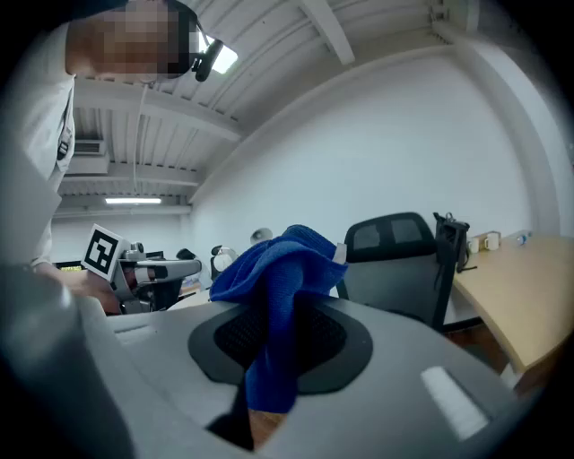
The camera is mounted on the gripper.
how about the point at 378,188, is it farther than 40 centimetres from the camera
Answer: yes
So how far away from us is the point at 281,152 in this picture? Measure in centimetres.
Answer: Looks like 135.4 centimetres.
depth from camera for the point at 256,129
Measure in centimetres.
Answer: It's 142.2 centimetres away.
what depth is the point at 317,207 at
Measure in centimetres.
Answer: 120.4 centimetres.
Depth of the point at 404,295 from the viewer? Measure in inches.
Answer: The camera is 15.2 inches from the point at 404,295.
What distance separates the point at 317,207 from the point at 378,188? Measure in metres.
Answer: Best guess: 0.531 metres.
